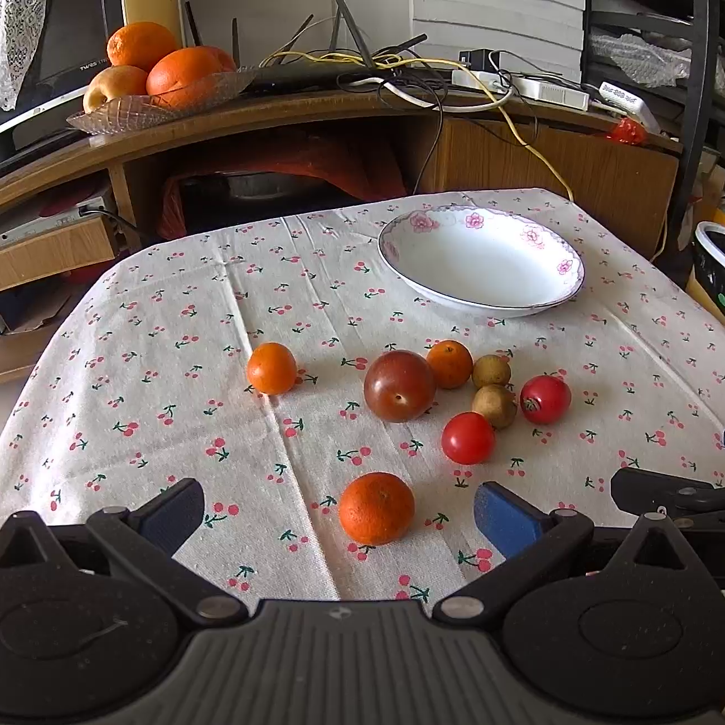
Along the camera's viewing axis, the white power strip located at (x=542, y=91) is 46.7 cm out.
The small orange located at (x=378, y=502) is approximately 3.5 cm in width.
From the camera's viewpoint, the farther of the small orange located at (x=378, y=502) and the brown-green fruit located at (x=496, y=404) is the brown-green fruit.
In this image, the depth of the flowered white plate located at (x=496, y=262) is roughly 35.9 cm.
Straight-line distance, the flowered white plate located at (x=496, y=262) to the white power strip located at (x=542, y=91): 39.9 cm.
